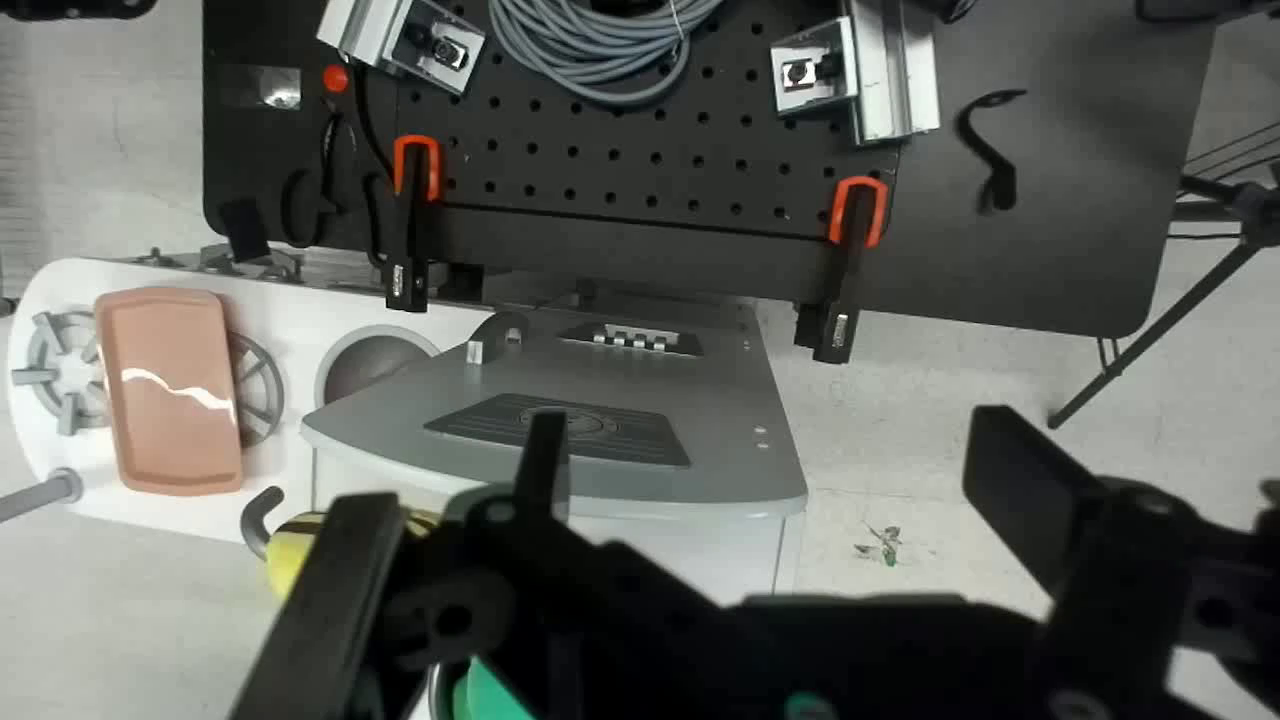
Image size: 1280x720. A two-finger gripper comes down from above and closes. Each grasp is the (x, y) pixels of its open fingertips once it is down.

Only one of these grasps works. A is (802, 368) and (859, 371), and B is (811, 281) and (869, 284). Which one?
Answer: B

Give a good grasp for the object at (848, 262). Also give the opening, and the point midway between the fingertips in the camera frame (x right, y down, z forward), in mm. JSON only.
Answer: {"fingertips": [[810, 266], [873, 273]], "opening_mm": 37, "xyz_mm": [122, -54, 442]}

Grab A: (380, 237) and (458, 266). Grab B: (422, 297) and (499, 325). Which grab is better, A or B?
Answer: A

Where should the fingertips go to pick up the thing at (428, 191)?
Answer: [[381, 232], [455, 235]]

